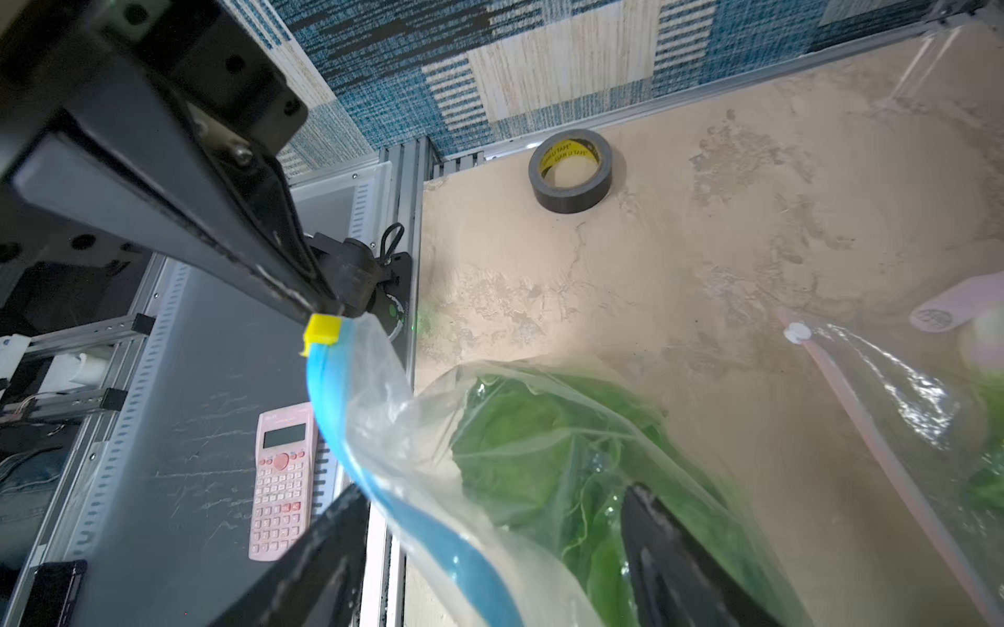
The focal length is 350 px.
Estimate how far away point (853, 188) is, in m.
0.372
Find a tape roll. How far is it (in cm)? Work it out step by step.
Location: (580, 142)
Endpoints: (528, 171), (612, 171)
Apparent span = 612 - 528 = 84 px
Real span ≈ 10.5 cm
Distance from the camera = focal length * real span / apparent span = 350 * 10.5 / 84 = 43.8 cm
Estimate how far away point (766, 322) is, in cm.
34.8
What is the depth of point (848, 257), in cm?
34.9
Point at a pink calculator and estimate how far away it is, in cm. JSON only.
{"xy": [287, 429], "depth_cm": 43.6}
